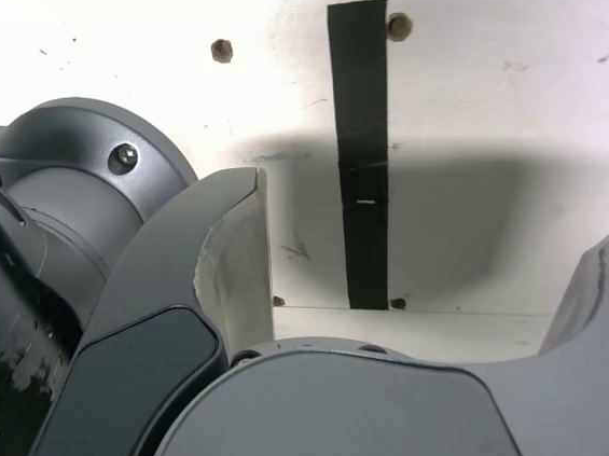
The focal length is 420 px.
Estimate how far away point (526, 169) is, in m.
0.164
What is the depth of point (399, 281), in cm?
20.9
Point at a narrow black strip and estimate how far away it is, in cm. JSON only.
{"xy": [356, 23], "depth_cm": 14.6}
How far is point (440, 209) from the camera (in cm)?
18.2
